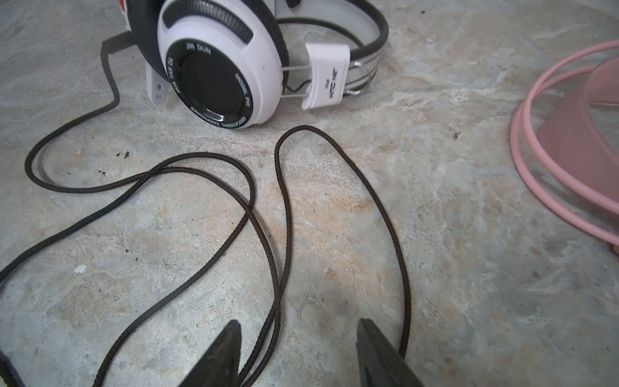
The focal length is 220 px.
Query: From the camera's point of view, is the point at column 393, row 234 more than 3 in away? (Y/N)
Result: Y.
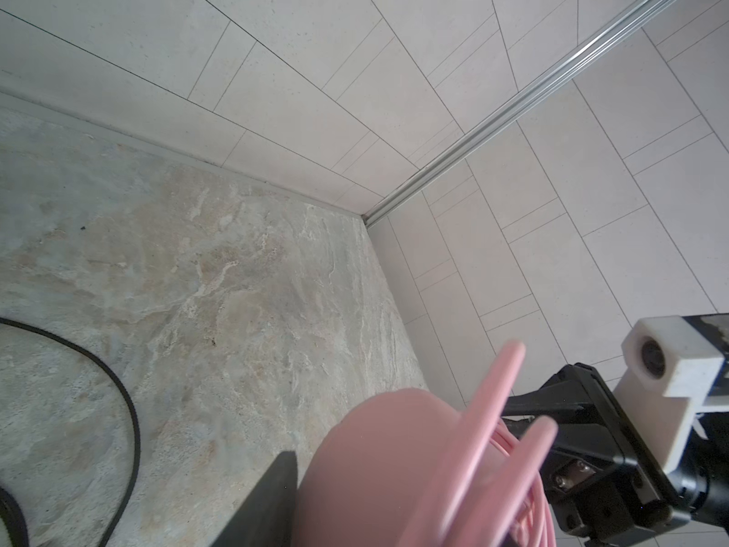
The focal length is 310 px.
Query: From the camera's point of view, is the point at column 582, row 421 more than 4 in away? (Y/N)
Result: Y.
